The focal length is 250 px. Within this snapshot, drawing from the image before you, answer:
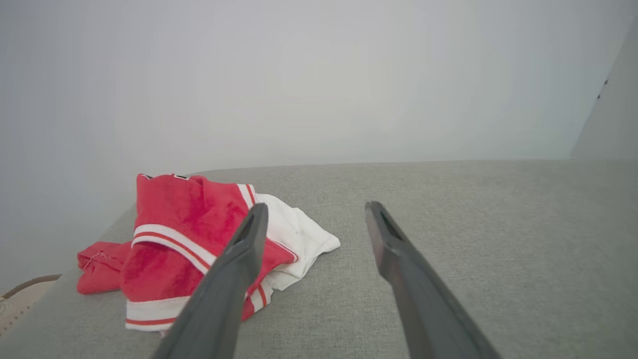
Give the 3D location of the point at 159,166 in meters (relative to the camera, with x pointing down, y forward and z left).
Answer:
(-0.015, 0.627, 0.405)

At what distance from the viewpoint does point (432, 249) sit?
0.861 feet

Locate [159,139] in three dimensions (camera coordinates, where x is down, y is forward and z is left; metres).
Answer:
(-0.080, 0.594, 0.385)

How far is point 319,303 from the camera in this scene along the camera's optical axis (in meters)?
0.22

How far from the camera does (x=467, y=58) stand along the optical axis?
51.8 cm

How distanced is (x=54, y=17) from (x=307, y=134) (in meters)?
0.57

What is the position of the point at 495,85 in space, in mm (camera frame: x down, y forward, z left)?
(-199, 546, -405)

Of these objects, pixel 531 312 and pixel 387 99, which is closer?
pixel 531 312

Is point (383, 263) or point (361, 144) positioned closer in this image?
point (383, 263)

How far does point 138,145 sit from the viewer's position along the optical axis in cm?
60.0

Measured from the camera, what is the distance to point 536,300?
8.22 inches

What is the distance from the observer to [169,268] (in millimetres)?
198

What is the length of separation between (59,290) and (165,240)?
0.21 metres

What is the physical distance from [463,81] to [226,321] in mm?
641

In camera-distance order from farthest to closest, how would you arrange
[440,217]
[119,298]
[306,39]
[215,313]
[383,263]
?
[306,39]
[440,217]
[119,298]
[383,263]
[215,313]

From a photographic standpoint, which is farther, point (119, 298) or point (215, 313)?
point (119, 298)

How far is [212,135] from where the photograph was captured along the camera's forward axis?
590 mm

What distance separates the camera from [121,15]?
0.47m

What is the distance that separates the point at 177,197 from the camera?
239mm

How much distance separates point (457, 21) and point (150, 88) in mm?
665

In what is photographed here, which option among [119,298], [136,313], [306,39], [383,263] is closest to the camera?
[383,263]

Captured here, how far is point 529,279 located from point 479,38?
19.31 inches

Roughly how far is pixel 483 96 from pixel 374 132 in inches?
10.27
